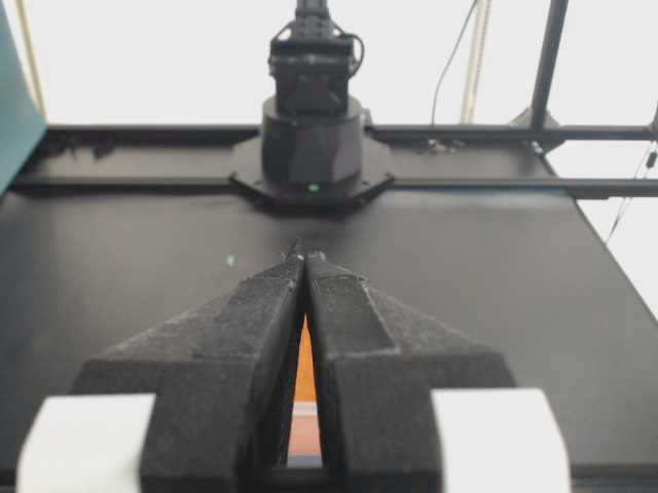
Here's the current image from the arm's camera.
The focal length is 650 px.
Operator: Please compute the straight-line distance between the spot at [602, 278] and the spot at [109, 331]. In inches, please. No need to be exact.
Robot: 16 in
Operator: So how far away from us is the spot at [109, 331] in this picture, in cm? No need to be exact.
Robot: 48 cm
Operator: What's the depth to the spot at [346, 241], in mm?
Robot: 599 mm
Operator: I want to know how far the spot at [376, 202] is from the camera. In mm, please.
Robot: 669 mm
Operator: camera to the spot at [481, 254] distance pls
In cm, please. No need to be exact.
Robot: 58 cm
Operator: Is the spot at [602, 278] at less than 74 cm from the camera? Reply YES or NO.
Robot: YES
